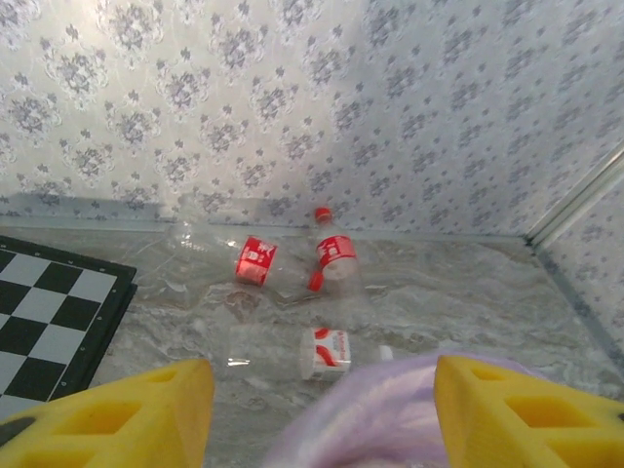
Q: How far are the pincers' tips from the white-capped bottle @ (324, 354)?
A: Distance is 0.405 m.
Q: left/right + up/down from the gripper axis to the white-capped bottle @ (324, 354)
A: Go 0.004 m right and 0.271 m down.
